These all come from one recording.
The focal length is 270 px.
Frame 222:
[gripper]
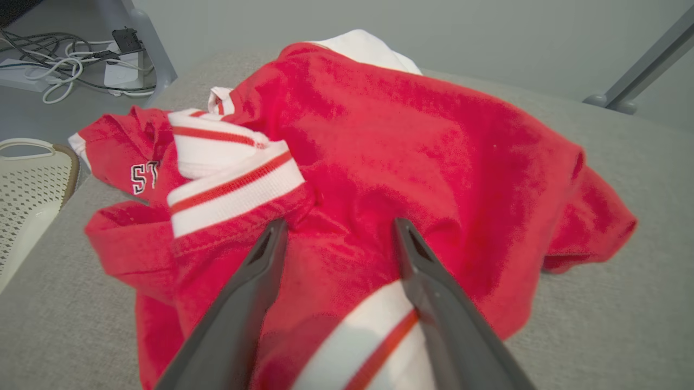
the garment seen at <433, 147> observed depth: 0.131 m
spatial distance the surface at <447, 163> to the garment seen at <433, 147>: 0.011 m
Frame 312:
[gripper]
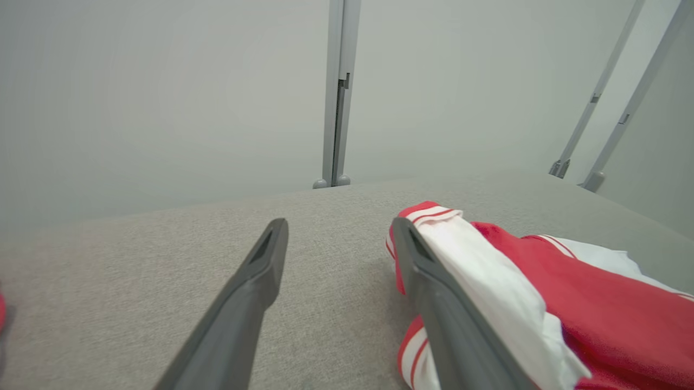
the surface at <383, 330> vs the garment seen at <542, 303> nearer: the garment seen at <542, 303>
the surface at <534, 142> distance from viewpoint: 0.977 m
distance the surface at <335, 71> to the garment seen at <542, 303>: 0.570 m
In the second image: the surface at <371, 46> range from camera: 0.594 m
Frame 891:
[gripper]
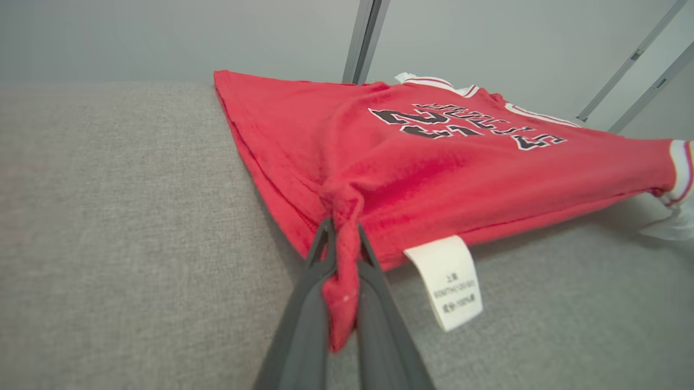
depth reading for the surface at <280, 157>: 0.166 m
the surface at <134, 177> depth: 0.152 m
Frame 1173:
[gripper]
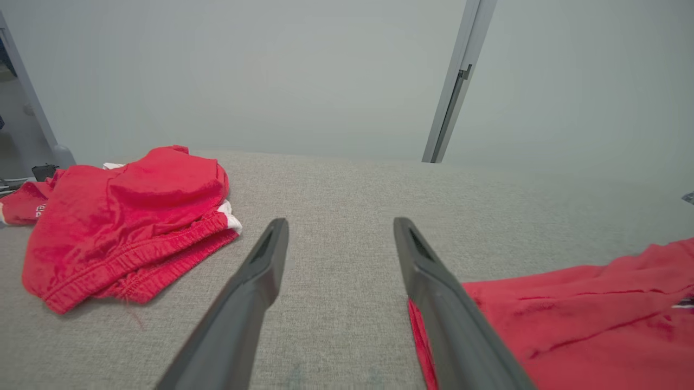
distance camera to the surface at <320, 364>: 0.162 m
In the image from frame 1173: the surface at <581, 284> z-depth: 0.205 m
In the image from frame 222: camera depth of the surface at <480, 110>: 0.133 m
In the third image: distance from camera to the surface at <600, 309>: 0.164 m
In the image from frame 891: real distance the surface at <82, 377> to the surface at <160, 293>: 0.035 m
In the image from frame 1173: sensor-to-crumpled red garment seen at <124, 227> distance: 0.193 m
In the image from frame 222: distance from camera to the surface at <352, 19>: 0.482 m
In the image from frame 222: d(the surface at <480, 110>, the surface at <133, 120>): 0.204 m
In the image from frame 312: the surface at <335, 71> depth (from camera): 0.587 m
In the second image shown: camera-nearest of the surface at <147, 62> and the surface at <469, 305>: the surface at <469, 305>
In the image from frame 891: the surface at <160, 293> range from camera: 0.112 m
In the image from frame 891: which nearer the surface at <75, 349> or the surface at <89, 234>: the surface at <75, 349>
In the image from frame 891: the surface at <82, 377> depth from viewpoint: 0.087 m
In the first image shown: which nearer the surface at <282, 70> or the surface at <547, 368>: the surface at <547, 368>
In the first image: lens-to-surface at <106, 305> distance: 0.136 m
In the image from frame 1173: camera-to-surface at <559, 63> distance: 0.629 m
